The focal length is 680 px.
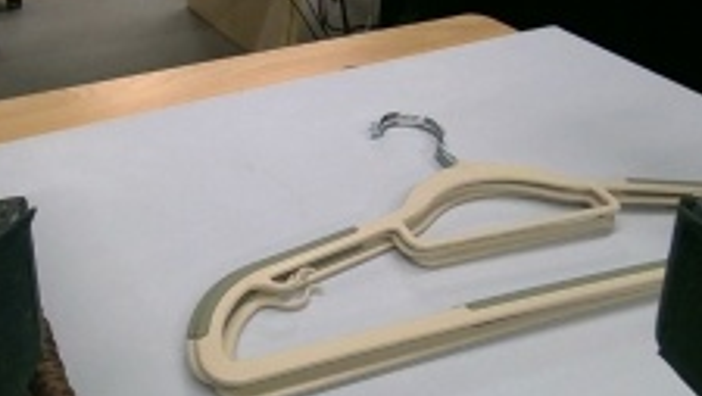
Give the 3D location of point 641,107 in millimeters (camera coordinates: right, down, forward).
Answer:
(250, -79, 616)

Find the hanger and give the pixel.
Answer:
(397, 344)

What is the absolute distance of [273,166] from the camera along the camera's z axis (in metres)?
0.456

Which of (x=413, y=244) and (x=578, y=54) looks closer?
(x=413, y=244)

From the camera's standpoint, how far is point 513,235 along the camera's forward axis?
42.2 cm

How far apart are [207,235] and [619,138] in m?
0.350

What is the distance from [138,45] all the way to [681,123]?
1683 millimetres

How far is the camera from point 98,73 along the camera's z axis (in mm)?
1781

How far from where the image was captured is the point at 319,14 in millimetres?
2010

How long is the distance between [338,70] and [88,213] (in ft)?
0.913

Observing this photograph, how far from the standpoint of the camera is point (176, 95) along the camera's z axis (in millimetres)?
557

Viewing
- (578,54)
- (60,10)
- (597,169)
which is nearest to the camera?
(597,169)

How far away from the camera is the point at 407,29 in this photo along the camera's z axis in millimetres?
749

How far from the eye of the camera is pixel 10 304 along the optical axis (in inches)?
3.17

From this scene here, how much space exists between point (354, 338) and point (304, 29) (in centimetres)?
168.1

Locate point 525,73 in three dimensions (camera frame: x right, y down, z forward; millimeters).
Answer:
(159, -115, 642)

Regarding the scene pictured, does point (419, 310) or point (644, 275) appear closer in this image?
point (419, 310)

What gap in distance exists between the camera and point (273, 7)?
1.874m
